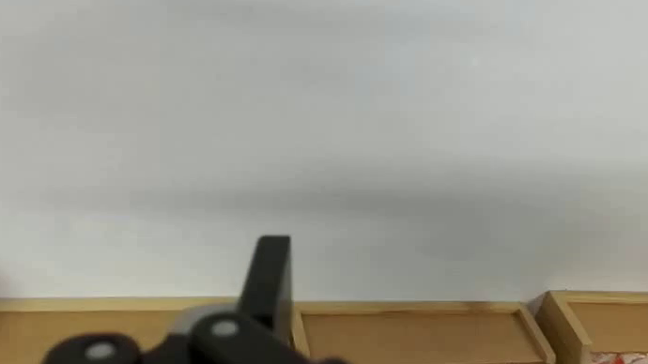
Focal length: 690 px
(1) what's the real distance the bottom shelf at 415,336 to the point at 159,143
Report lengths in inches.
Solution: 7.4 inches
(2) Can you tell me which is farther away, the point at 352,214 or the point at 430,4?
Solution: The point at 352,214
(3) Depth estimate for the bottom shelf at 415,336, please. Report lengths in inches.
Solution: 16.1 inches
(4) What's the distance from my viewpoint to the point at 402,230? Report lengths in inches.
Solution: 15.6 inches
(5) How far away does the point at 279,229 sit from the point where this was shot? Report lengths in inches.
Solution: 15.0 inches
(6) camera to the point at 249,58 distance pls
Report lengths in inches.
Solution: 12.6 inches
